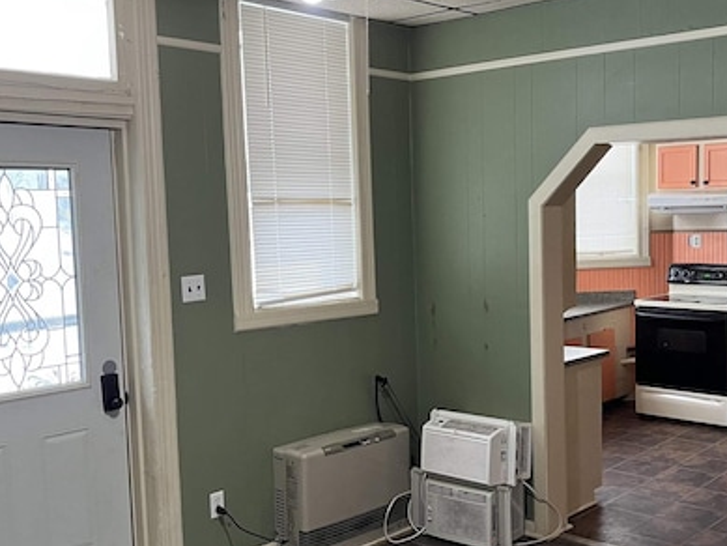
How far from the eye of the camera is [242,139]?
13.7 feet

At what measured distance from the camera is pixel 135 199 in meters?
3.85

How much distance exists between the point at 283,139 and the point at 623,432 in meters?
3.55

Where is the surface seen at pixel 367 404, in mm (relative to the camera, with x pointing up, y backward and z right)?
(-688, -4780, 21)

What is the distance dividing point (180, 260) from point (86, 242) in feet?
1.28

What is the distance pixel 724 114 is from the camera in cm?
378

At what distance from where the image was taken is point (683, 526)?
4.55m

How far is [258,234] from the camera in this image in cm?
429

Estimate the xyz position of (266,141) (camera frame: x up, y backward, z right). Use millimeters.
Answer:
(611, -4306, -449)

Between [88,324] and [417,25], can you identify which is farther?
[417,25]

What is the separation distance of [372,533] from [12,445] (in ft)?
5.87

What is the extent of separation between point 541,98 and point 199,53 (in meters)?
1.60

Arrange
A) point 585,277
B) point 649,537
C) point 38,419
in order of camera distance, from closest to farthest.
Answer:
point 38,419 < point 649,537 < point 585,277

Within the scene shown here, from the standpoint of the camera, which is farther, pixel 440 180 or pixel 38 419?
pixel 440 180

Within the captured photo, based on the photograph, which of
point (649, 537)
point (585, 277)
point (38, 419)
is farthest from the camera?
point (585, 277)

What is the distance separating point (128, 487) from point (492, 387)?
1839mm

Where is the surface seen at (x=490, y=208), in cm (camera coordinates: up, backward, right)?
(33, -461, 64)

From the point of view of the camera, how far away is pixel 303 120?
4.45 m

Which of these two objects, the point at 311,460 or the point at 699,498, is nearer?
the point at 311,460

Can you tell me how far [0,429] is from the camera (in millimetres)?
3570

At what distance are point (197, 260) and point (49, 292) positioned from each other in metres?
0.63

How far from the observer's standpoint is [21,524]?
11.9 feet

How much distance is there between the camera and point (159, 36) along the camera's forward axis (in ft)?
12.7
